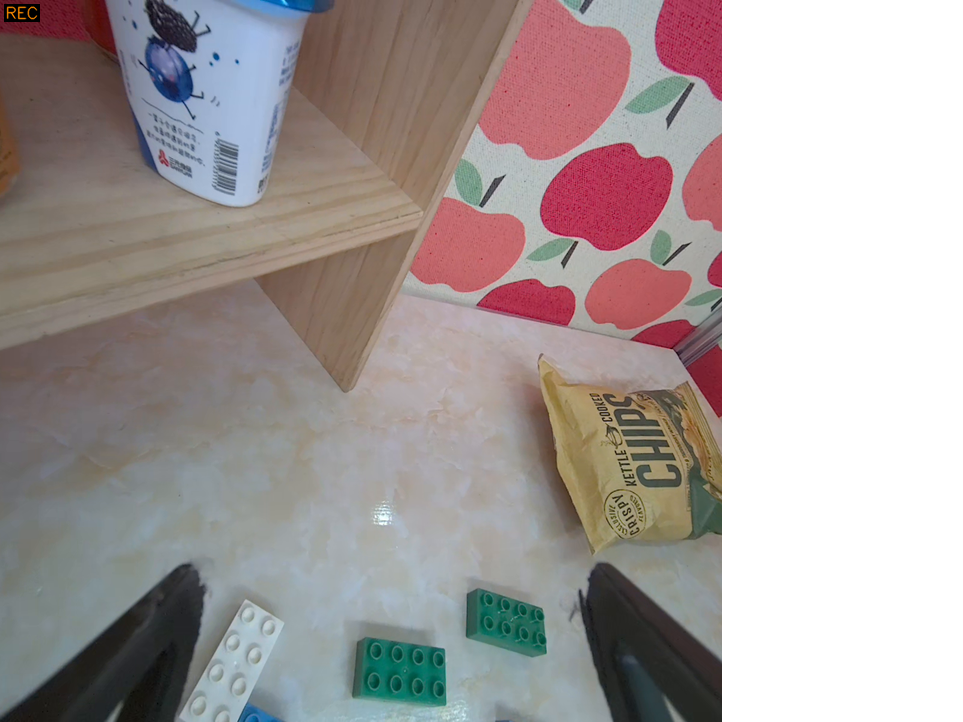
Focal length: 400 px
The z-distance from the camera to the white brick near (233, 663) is 10.0 inches.
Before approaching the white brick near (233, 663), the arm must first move 4.1 inches to the left and 7.5 inches down.
